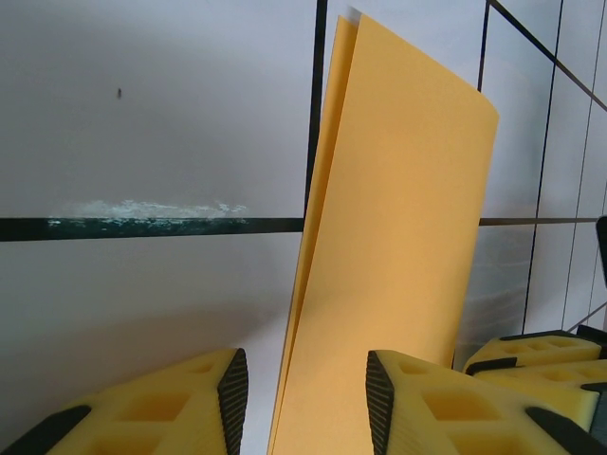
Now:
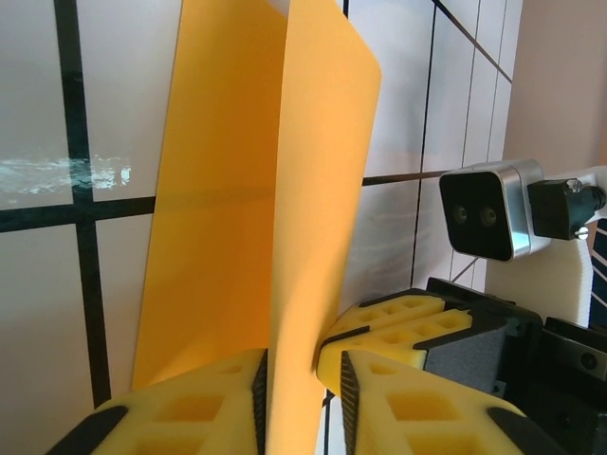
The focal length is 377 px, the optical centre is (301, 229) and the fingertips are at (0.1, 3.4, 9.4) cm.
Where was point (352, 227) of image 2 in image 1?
[469, 264]
